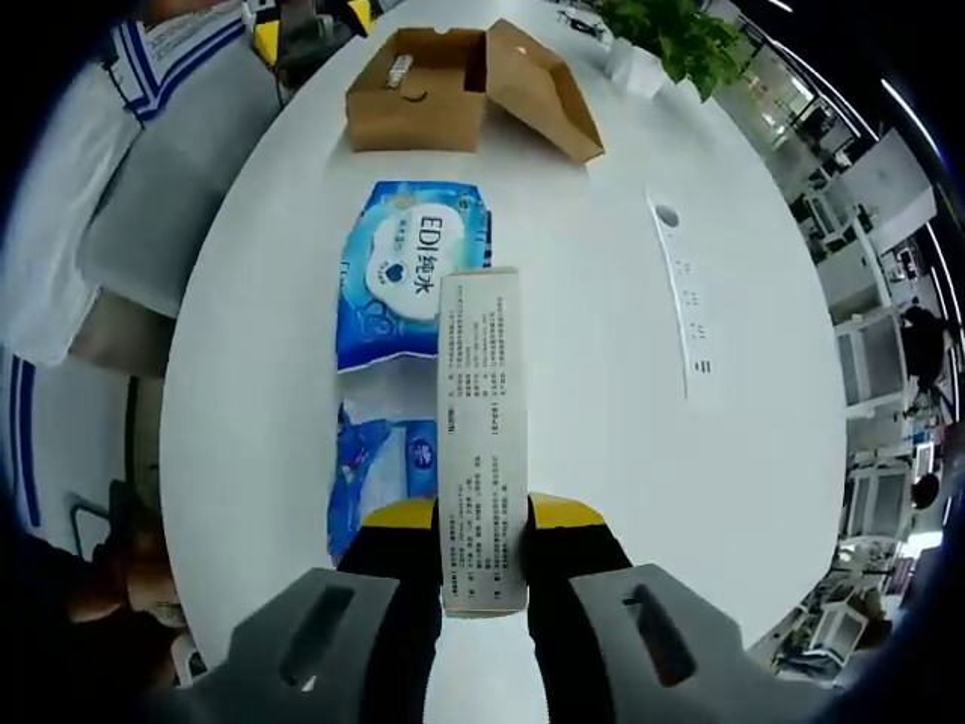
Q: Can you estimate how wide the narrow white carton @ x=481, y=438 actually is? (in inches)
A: 1 inch wide.
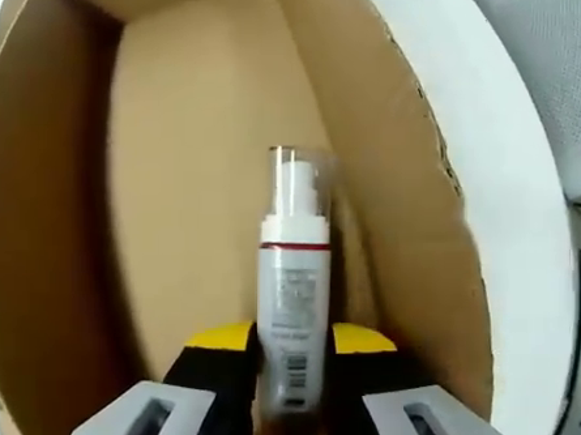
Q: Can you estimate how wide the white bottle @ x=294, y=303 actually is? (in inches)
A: 1 inch wide.
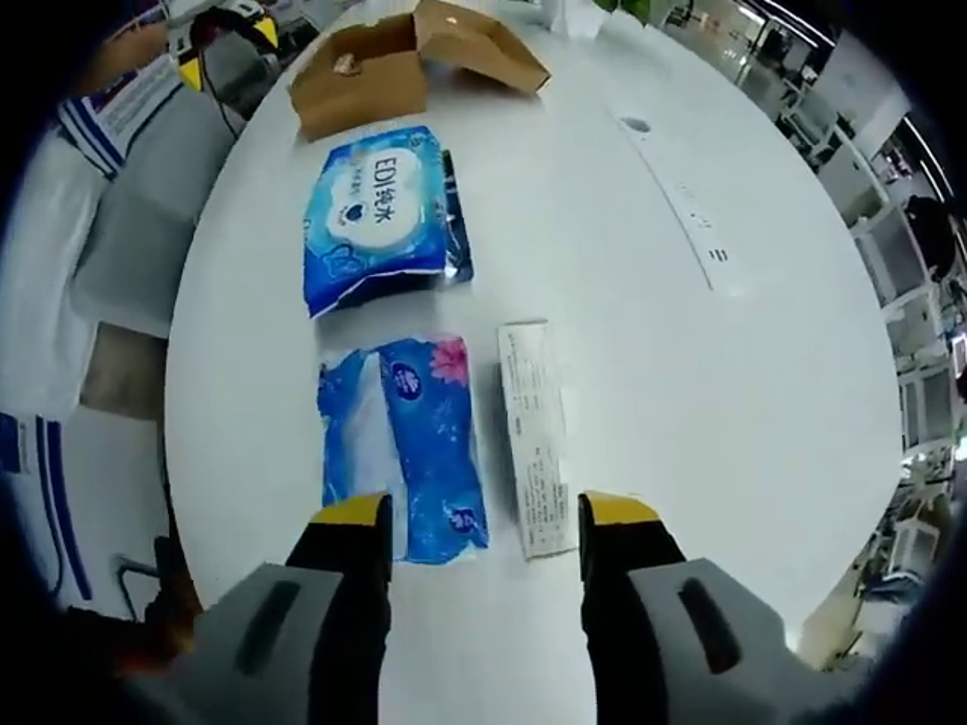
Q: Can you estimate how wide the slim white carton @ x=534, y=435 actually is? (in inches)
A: 1 inch wide.
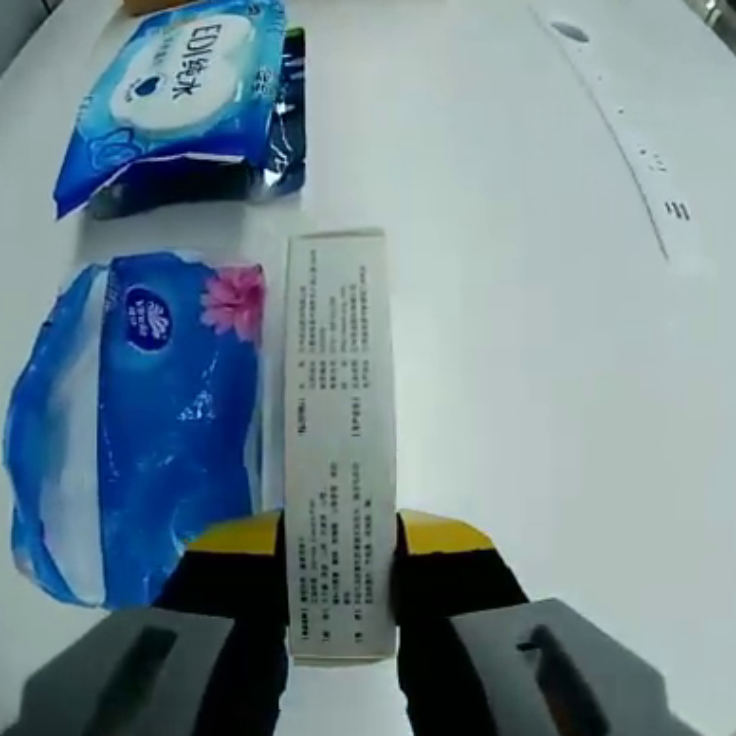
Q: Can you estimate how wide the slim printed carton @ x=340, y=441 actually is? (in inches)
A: 1 inch wide.
